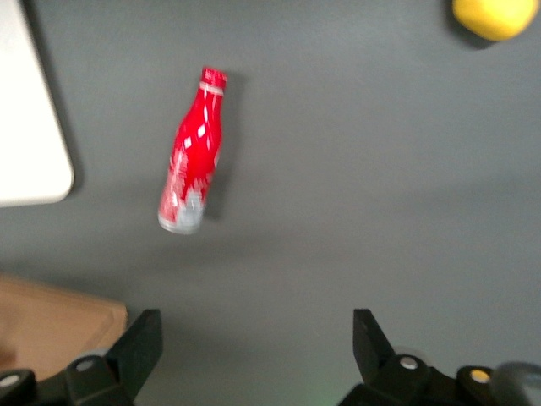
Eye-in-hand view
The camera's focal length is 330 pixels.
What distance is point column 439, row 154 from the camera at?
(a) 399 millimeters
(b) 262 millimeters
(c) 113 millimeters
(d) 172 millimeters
(a) 399 millimeters
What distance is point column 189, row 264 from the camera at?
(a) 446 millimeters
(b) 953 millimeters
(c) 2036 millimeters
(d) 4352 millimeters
(a) 446 millimeters
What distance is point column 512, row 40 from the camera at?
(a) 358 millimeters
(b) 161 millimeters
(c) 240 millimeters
(a) 358 millimeters
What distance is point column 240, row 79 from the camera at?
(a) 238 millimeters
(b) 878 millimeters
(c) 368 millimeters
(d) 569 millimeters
(c) 368 millimeters
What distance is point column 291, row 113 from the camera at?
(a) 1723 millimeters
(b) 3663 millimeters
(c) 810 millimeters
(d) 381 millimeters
(d) 381 millimeters
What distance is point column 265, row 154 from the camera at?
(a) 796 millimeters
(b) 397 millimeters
(b) 397 millimeters
